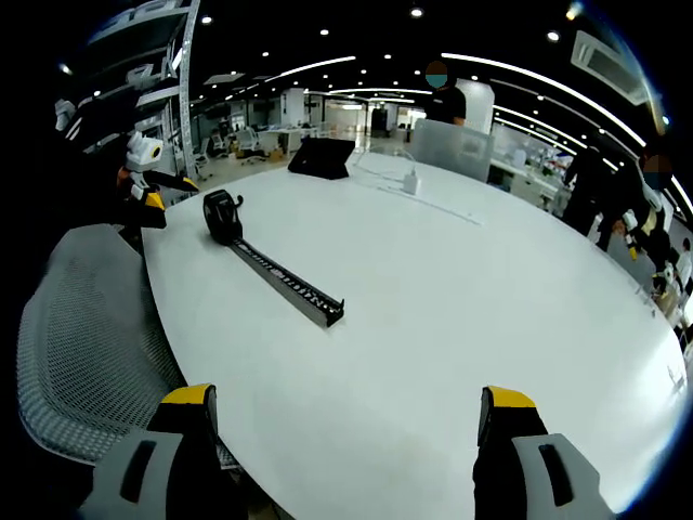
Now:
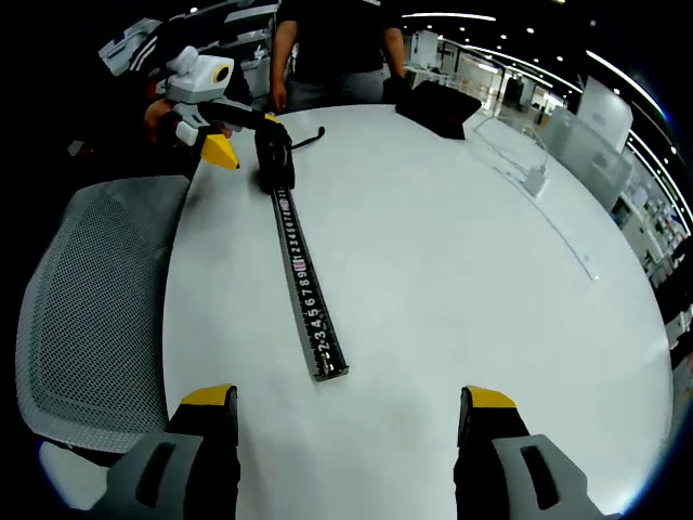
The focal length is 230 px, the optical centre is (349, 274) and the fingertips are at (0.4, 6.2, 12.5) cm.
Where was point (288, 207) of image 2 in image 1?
[248, 249]
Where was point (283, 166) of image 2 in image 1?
[233, 222]
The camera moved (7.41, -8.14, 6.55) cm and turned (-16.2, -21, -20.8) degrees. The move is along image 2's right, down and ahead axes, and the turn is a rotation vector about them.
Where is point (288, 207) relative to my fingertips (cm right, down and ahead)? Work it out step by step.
Same point in image 1: (248, 249)
Lens distortion: too large to triangulate
Estimated depth ≈ 25.6 cm
Right of the camera ≈ -7.2 cm
Down from the camera ≈ -7.9 cm
Offset = (right, down, depth) - fingertips = (-7.2, -7.9, 25.6) - (0.4, 6.2, 12.5) = (-7.6, -14.1, 13.1) cm
Between the fingers? no
